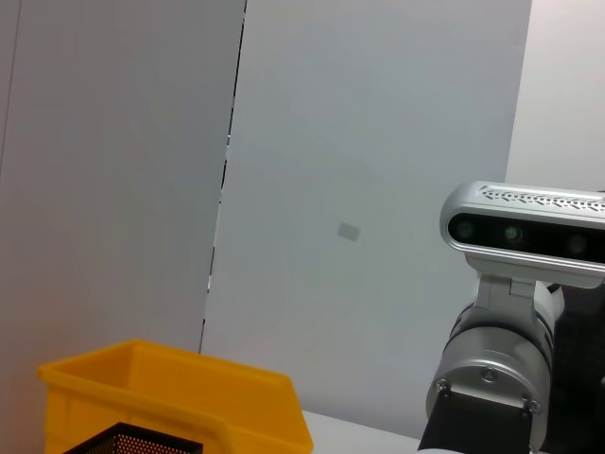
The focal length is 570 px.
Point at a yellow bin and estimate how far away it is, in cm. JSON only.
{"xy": [236, 409], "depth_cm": 57.3}
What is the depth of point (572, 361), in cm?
206.1
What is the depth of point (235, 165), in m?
0.853
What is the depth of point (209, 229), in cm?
84.1
